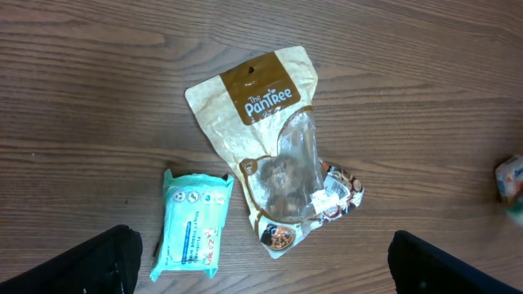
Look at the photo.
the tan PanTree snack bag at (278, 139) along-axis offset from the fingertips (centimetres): 20.3
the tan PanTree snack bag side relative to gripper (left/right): right
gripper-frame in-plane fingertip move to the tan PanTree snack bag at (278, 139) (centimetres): right by 1.8 / down by 5.1
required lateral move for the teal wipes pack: left
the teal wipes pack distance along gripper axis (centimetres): 15.6
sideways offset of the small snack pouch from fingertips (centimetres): right by 7.9
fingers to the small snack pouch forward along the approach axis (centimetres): 17.9
